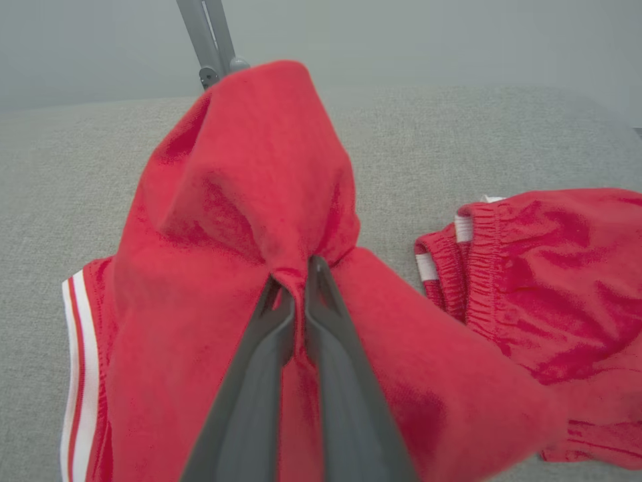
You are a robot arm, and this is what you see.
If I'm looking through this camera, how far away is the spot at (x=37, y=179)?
28.3 cm
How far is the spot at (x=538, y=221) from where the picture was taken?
20.6 cm
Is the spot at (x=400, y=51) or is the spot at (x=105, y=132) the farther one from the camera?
the spot at (x=400, y=51)
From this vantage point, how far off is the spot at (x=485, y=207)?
20.7 cm
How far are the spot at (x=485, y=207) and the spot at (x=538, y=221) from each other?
3.1 cm
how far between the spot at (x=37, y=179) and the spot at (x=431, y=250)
35.4 cm
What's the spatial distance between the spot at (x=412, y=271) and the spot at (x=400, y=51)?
47.4 cm
